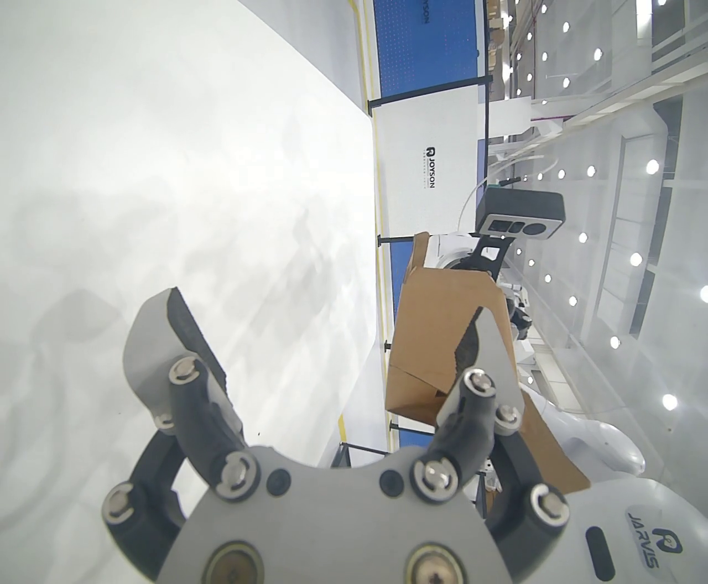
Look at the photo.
Estimate the camera's range to the surface at (x=399, y=267). approx. 3.24 metres
Give the depth of the surface at (x=60, y=204) relative to the camera. approx. 0.12 metres
Which lies at a shorter distance from the camera: the surface at (x=362, y=90) or the surface at (x=553, y=299)? the surface at (x=362, y=90)
The surface at (x=399, y=76): more than 5 metres from the lens or not? (yes/no) no
Depth estimate for the surface at (x=453, y=123), please. approx. 2.48 metres
How far is the surface at (x=281, y=252) from me, looking through this camera? approx. 0.31 metres
